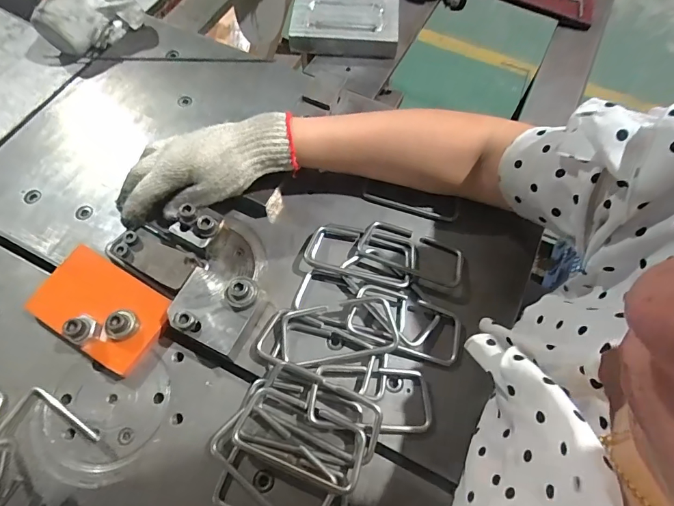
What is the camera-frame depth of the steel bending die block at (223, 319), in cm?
36.7
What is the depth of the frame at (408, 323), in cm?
37.6
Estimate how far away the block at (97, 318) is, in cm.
38.0
